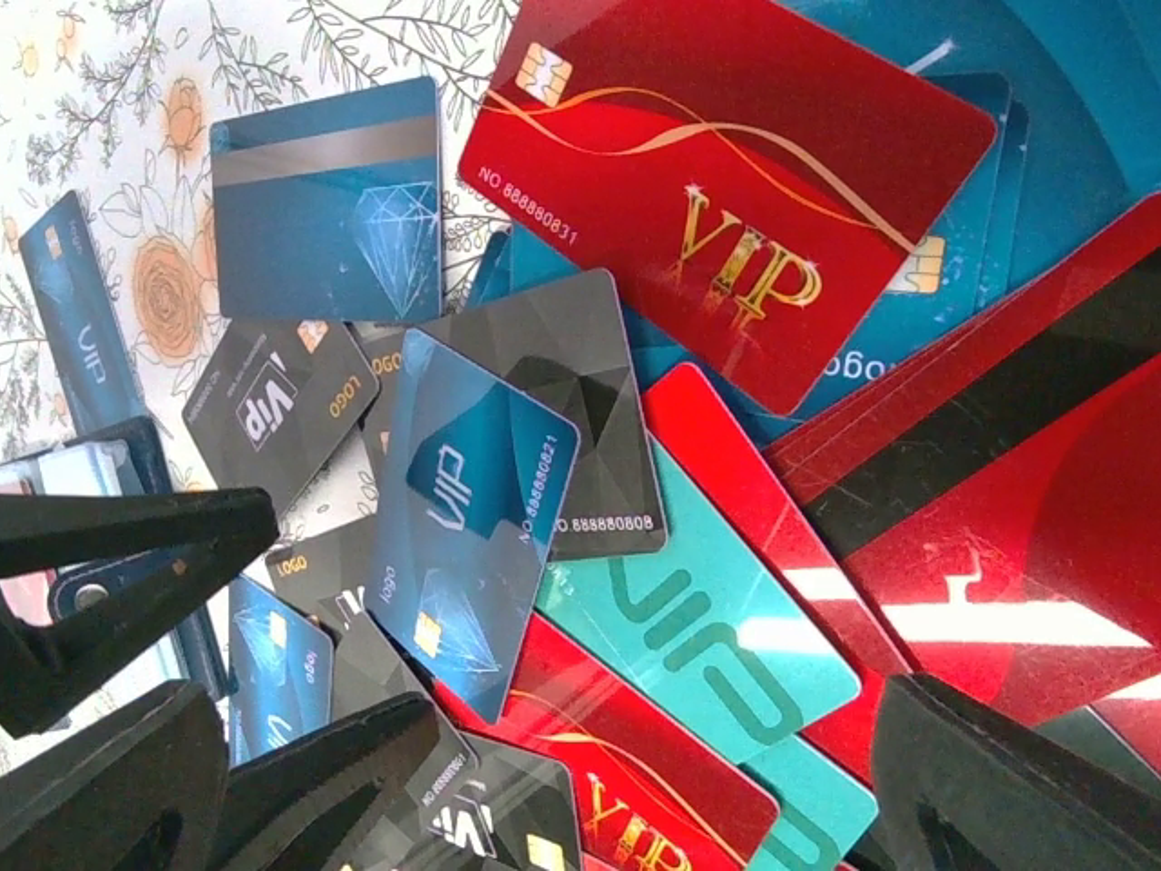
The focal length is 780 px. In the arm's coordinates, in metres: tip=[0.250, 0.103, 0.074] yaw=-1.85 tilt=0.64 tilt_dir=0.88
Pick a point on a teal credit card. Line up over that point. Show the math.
Teal credit card: at (682, 616)
Where the gripper would land: (739, 573)
Gap right in the picture ≈ -0.011 m
Gap up in the picture ≈ -0.012 m
Picture right, in the arm's axes = (cos(yaw), sin(yaw)) = (cos(-1.85), sin(-1.85)) = (-0.276, -0.961)
Picture up, in the arm's axes = (-sin(yaw), cos(yaw)) = (0.961, -0.276)
Move = gap right · picture right + gap up · picture up = -0.011 · (-0.276, -0.961) + (-0.012) · (0.961, -0.276) = (-0.008, 0.014) m
Goal = tip + move = (0.250, 0.103) + (-0.008, 0.014) = (0.242, 0.117) m
Distance to move = √((-0.008)² + 0.014²) = 0.016 m
Lined up before moving (within 0.02 m)? 0.016 < 0.02, so yes
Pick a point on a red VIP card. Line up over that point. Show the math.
Red VIP card: at (693, 127)
Where the gripper would land: (739, 573)
Gap right in the picture ≈ -0.011 m
Gap up in the picture ≈ 0.078 m
Picture right, in the arm's axes = (cos(yaw), sin(yaw)) = (cos(-1.85), sin(-1.85)) = (-0.276, -0.961)
Picture up, in the arm's axes = (-sin(yaw), cos(yaw)) = (0.961, -0.276)
Move = gap right · picture right + gap up · picture up = -0.011 · (-0.276, -0.961) + 0.078 · (0.961, -0.276) = (0.078, -0.011) m
Goal = tip + move = (0.250, 0.103) + (0.078, -0.011) = (0.328, 0.092) m
Distance to move = √(0.078² + (-0.011)²) = 0.079 m
Lined up before moving (within 0.02 m)? 0.079 ≥ 0.02, so no
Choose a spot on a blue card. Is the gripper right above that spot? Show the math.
Blue card: at (325, 164)
Where the gripper would land: (739, 573)
Gap right in the picture ≈ -0.111 m
Gap up in the picture ≈ 0.083 m
Picture right, in the arm's axes = (cos(yaw), sin(yaw)) = (cos(-1.85), sin(-1.85)) = (-0.276, -0.961)
Picture up, in the arm's axes = (-sin(yaw), cos(yaw)) = (0.961, -0.276)
Move = gap right · picture right + gap up · picture up = -0.111 · (-0.276, -0.961) + 0.083 · (0.961, -0.276) = (0.110, 0.084) m
Goal = tip + move = (0.250, 0.103) + (0.110, 0.084) = (0.360, 0.187) m
Distance to move = √(0.110² + 0.084²) = 0.138 m
Lined up (within 0.02 m)? 0.138 ≥ 0.02, so no
